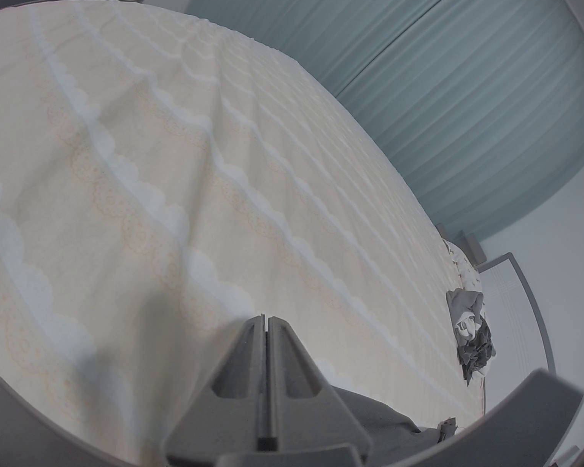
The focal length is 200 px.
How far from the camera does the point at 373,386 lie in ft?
0.53

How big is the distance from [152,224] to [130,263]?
0.083ft

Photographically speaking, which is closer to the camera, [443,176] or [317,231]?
[317,231]

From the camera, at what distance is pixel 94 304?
0.193 feet

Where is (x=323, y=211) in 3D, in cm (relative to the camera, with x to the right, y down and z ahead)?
(3.7, -2.6, 23.0)

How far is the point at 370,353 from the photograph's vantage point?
0.18 metres

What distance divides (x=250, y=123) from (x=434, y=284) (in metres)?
0.61

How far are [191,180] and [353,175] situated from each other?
0.34 metres

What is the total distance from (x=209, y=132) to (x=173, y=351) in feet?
0.54

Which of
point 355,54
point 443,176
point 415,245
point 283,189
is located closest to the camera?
point 283,189

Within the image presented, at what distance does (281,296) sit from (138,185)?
119mm

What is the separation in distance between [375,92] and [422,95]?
34.4 centimetres

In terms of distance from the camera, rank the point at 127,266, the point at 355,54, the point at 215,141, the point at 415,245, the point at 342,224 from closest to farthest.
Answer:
the point at 127,266
the point at 215,141
the point at 342,224
the point at 415,245
the point at 355,54

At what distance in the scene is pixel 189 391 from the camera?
0.235 ft

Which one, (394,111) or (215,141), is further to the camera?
(394,111)

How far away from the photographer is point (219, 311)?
0.10 metres

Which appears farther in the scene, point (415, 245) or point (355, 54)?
point (355, 54)

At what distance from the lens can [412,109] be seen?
113.9cm

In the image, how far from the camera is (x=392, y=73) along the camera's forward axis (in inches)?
41.08

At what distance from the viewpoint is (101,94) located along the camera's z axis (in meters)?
0.09

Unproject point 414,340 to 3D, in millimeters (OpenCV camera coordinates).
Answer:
(192, 165, 264)

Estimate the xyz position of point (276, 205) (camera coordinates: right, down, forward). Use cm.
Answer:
(-1.4, -2.5, 17.4)

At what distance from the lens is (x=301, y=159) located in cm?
25.6
